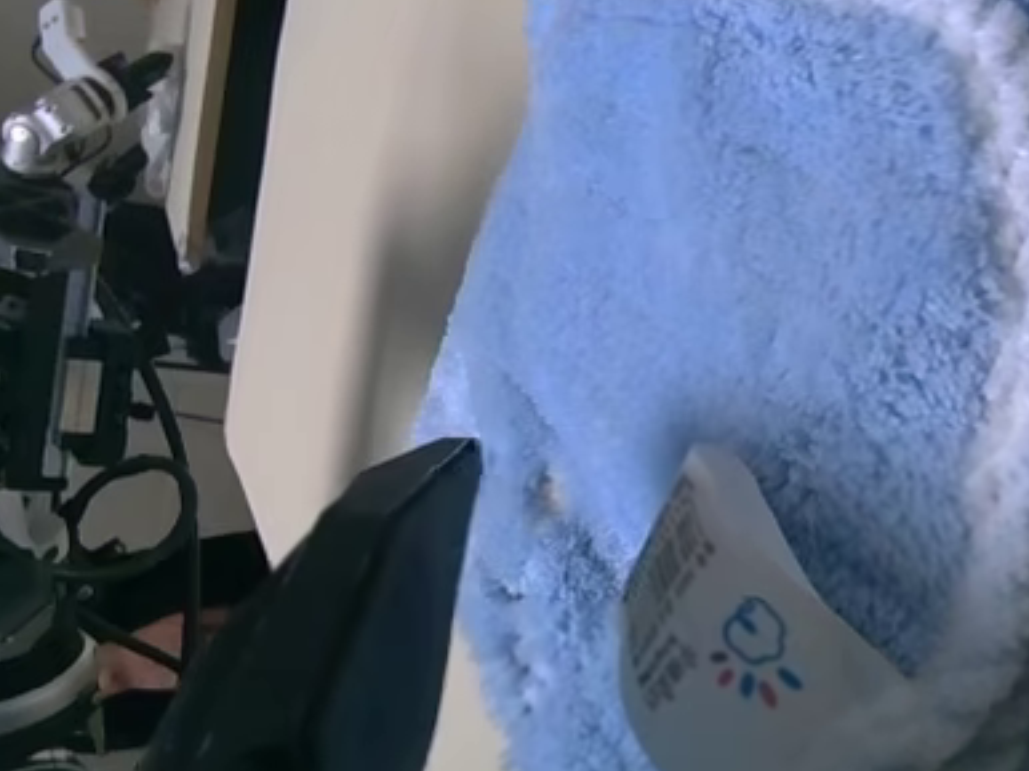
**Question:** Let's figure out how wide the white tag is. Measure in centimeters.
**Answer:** I'd estimate 2.7 centimetres.

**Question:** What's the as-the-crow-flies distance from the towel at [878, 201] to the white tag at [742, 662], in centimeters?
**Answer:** Around 5.0 centimetres, point to point.

